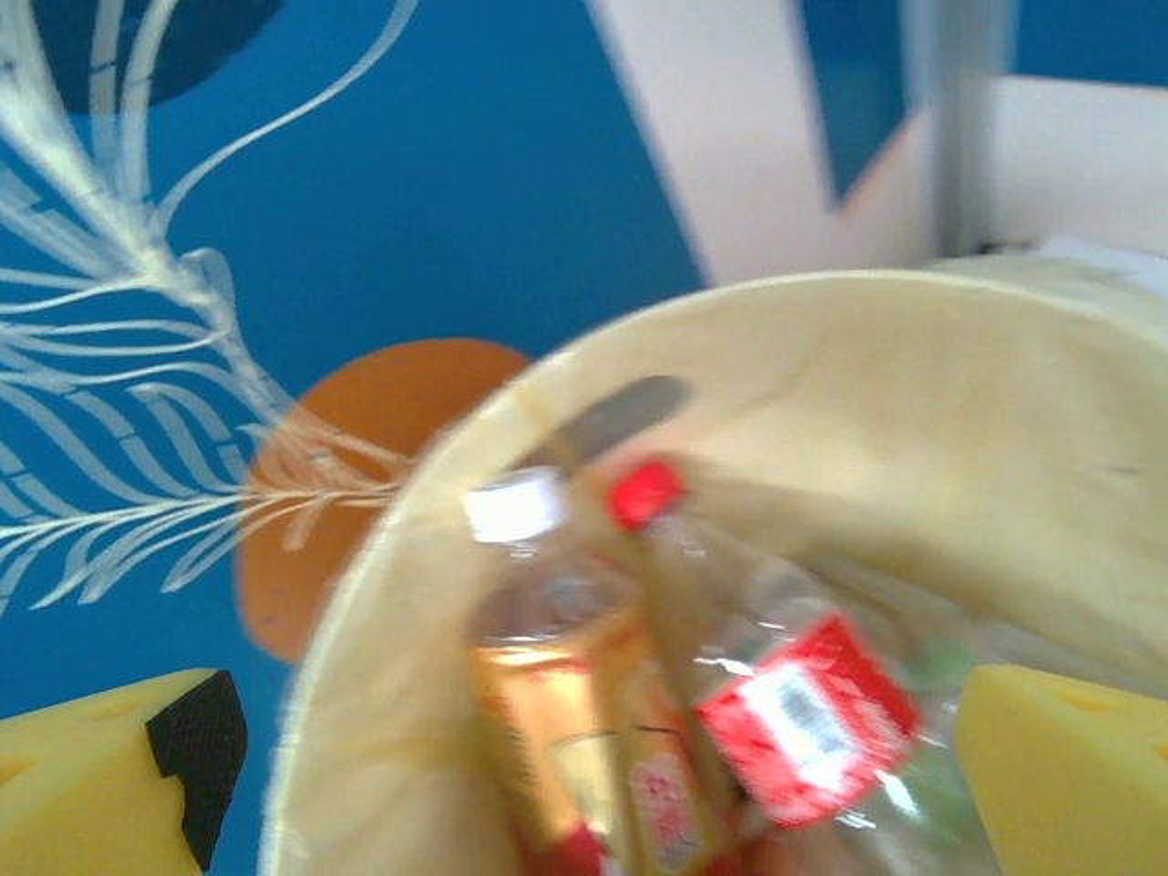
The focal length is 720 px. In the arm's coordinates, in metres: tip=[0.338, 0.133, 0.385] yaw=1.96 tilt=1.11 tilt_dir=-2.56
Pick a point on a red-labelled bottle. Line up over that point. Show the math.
Red-labelled bottle: pixel (803, 721)
Where the gripper would land: (793, 842)
Offset right in the picture ≈ 0.010 m
Offset up in the picture ≈ 0.030 m
Picture right, in the arm's axes = (cos(yaw), sin(yaw)) = (cos(1.96), sin(1.96)) = (-0.379, 0.925)
Picture up, in the arm's axes = (-sin(yaw), cos(yaw)) = (-0.925, -0.379)
Move = offset right * picture right + offset up * picture up = 0.010 * (-0.379, 0.925) + 0.030 * (-0.925, -0.379) = (-0.032, -0.002) m
Goal = tip + move = (0.338, 0.133) + (-0.032, -0.002) = (0.306, 0.131) m
Distance to move = sqrt((-0.032)^2 + (-0.002)^2) = 0.032 m
Lined up already (within 0.02 m)? 0.032 >= 0.02, so no
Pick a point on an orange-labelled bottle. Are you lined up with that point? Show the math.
Orange-labelled bottle: pixel (548, 703)
Where the gripper would land: (793, 842)
Offset right in the picture ≈ -0.061 m
Offset up in the picture ≈ 0.036 m
Picture right, in the arm's axes = (cos(yaw), sin(yaw)) = (cos(1.96), sin(1.96)) = (-0.379, 0.925)
Picture up, in the arm's axes = (-sin(yaw), cos(yaw)) = (-0.925, -0.379)
Move = offset right * picture right + offset up * picture up = -0.061 * (-0.379, 0.925) + 0.036 * (-0.925, -0.379) = (-0.010, -0.070) m
Goal = tip + move = (0.338, 0.133) + (-0.010, -0.070) = (0.328, 0.063) m
Distance to move = sqrt((-0.010)^2 + (-0.070)^2) = 0.071 m
Lined up (within 0.02 m)? 0.071 >= 0.02, so no
